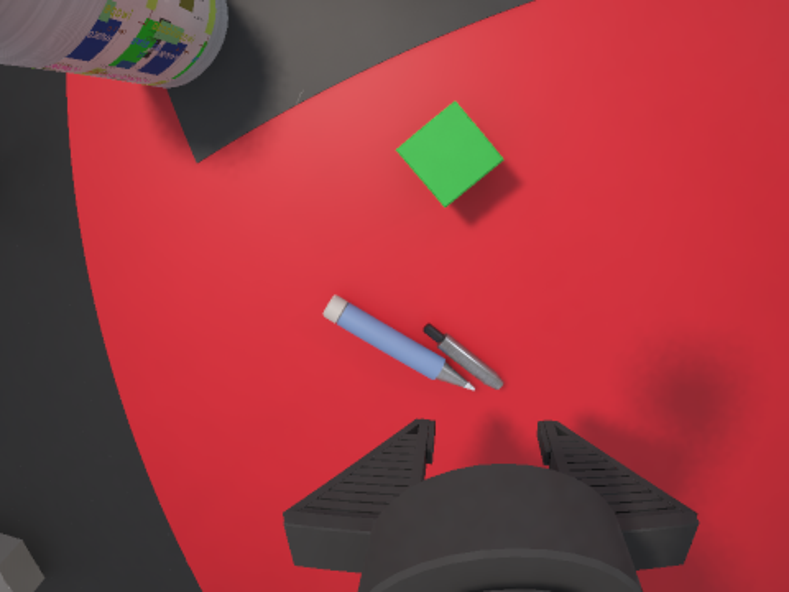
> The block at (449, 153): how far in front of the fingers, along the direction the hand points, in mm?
55 mm
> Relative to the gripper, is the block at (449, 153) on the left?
Yes
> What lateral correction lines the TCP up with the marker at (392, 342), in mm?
Left: 44 mm
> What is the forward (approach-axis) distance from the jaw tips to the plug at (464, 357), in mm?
76 mm
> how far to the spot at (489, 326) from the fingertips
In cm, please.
9 cm
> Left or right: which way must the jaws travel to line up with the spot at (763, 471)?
Right
